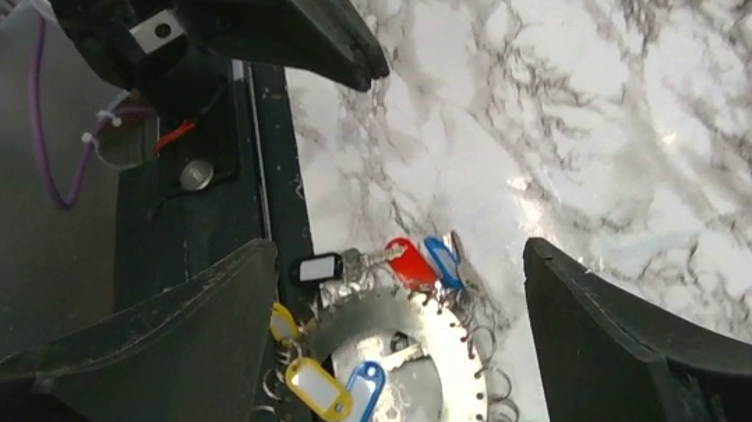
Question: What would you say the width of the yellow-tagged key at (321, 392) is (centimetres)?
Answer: Roughly 2.3 cm.

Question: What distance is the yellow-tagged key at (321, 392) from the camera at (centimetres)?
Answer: Its depth is about 34.4 cm.

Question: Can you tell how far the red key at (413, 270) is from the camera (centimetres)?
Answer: That's 37.4 cm.

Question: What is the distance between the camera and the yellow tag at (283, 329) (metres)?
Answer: The depth is 0.366 m.

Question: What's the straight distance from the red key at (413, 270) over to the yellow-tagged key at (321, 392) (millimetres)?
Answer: approx 97 mm

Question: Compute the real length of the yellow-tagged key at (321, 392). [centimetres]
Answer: I'd put the yellow-tagged key at (321, 392) at 4.9 cm.

